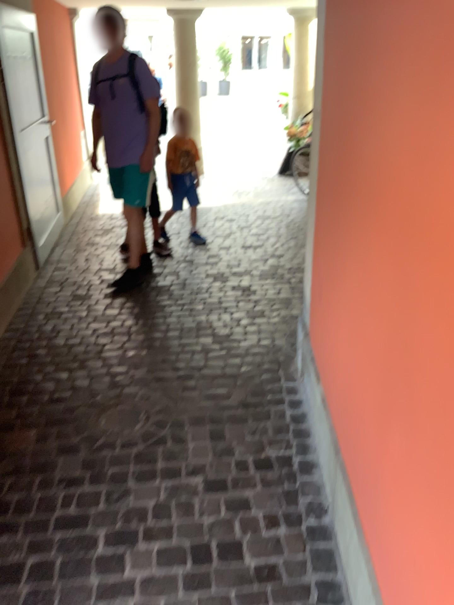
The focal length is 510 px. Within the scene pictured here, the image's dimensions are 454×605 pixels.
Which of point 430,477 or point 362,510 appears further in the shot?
point 362,510

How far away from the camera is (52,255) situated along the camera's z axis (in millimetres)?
4273

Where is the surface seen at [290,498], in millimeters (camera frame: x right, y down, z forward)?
(238, 746, 1866)

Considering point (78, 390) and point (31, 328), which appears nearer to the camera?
point (78, 390)

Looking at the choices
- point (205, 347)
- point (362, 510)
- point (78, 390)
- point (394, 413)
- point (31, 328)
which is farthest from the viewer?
point (31, 328)

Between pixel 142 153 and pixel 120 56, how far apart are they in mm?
604

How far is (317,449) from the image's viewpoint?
6.35 ft

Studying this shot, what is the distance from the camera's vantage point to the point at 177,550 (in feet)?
5.44

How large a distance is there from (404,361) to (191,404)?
150 centimetres

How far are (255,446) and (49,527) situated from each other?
0.84 m

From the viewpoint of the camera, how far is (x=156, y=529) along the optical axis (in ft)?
5.70

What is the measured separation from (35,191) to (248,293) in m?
2.02

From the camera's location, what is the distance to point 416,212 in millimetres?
947

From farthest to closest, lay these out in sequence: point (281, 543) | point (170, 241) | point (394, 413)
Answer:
point (170, 241) → point (281, 543) → point (394, 413)

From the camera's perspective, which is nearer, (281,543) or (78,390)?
(281,543)

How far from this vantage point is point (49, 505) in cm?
183

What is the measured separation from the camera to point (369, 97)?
1.25 meters

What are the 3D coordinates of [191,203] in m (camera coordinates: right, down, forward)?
(-0.31, -0.83, 4.56)

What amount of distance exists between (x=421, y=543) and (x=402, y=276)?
51 cm

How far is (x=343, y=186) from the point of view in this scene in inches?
61.5

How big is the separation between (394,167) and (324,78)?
84cm

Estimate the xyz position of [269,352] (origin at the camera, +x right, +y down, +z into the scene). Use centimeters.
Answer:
(24, 31, 284)

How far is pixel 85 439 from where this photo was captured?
2.15 meters
